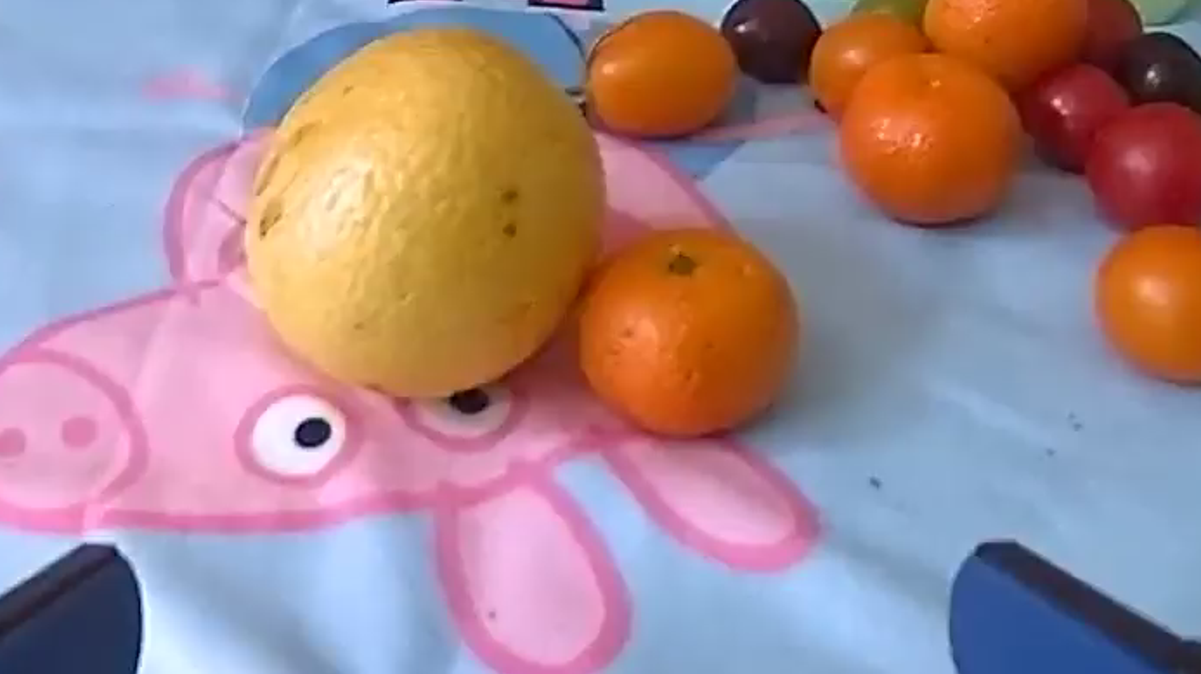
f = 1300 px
Question: In 'from the camera, the tangerine located at column 688, row 321 is on the ___ of the big yellow citrus fruit located at column 428, row 196', which option is correct, right or left?
Answer: Right.

Question: Splitting the picture with one vertical line so the big yellow citrus fruit located at column 428, row 196 and the tangerine located at column 688, row 321 land on different sides, which side gets the big yellow citrus fruit located at column 428, row 196: left or right?
Answer: Left.

